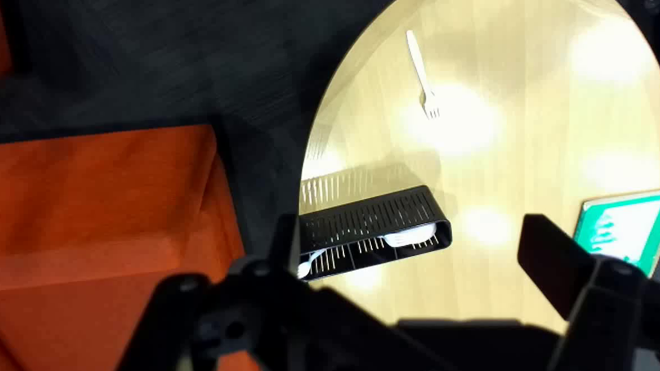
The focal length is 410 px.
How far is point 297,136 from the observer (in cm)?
128.0

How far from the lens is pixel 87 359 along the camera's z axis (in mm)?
1075

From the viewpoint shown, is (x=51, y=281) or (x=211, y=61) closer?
(x=51, y=281)

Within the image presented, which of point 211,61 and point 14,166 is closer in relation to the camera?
point 14,166

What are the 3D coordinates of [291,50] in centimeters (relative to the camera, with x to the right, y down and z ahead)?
(-10.7, -37.9, 114.5)

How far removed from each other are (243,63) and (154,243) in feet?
2.12

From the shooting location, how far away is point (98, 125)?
3.959 ft

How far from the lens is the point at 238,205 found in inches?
53.94

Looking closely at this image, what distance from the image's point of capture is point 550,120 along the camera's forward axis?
684 millimetres

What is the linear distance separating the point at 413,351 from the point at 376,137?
615 millimetres

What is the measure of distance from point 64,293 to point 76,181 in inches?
10.58

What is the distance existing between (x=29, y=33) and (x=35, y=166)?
1.238 feet

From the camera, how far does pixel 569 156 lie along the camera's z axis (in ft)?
2.38

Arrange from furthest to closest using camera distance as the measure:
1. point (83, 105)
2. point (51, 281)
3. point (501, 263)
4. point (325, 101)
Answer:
1. point (83, 105)
2. point (501, 263)
3. point (51, 281)
4. point (325, 101)

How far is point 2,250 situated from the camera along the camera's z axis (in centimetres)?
68.4

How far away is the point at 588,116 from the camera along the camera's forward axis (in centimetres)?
68.5

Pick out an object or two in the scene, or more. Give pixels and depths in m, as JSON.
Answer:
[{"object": "holder", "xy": [372, 219], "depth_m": 0.696}]

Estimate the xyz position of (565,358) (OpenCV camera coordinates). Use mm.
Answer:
(42, 31, 74)
